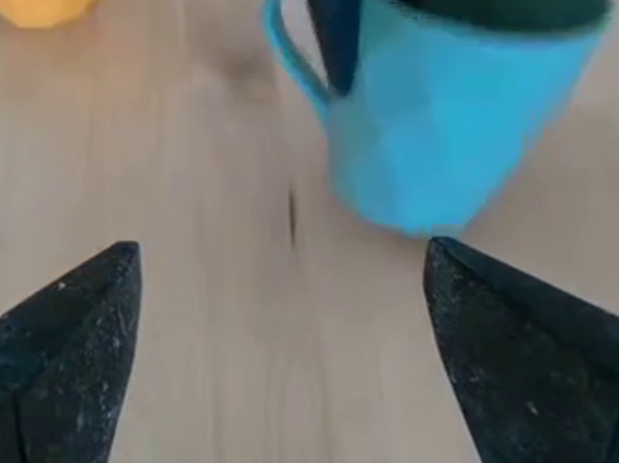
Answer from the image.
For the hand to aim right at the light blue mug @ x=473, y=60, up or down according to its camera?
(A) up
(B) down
A

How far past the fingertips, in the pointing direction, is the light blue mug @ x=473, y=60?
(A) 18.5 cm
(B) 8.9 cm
B

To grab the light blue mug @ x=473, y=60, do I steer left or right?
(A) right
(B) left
A

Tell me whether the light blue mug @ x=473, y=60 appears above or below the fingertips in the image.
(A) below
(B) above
B

